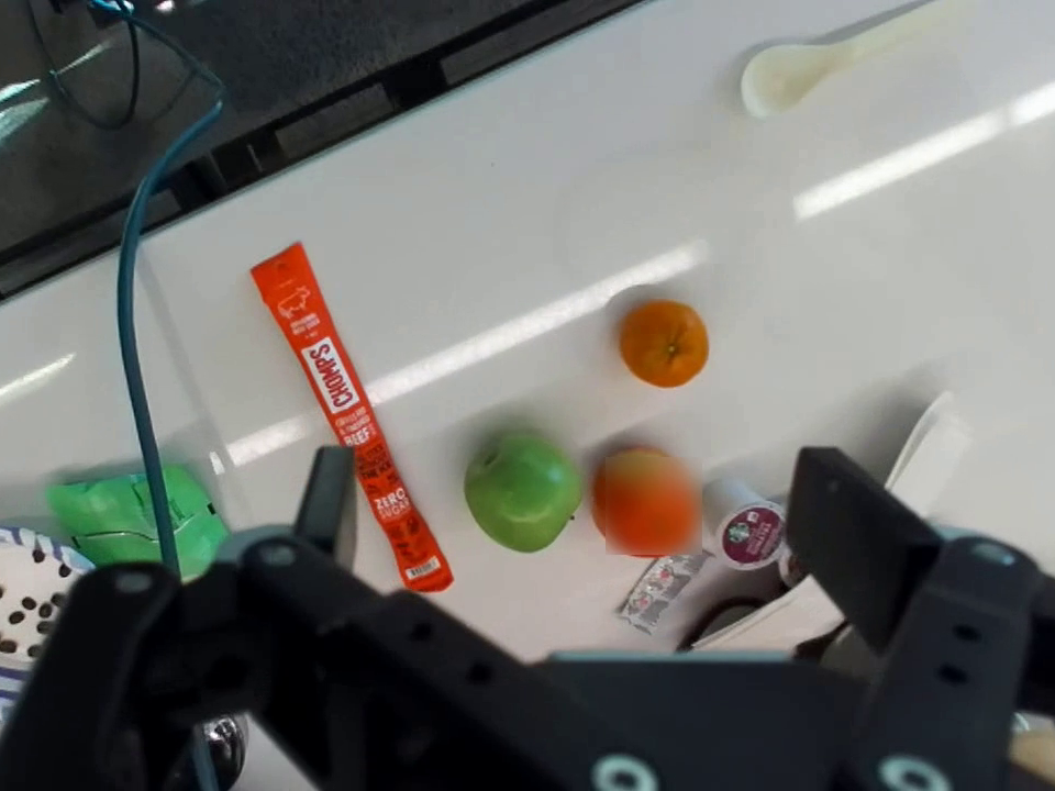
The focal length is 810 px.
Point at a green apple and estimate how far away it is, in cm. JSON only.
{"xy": [522, 490], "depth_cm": 48.0}
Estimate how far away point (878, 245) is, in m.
0.496
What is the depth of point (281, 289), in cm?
47.4
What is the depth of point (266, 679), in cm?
11.6
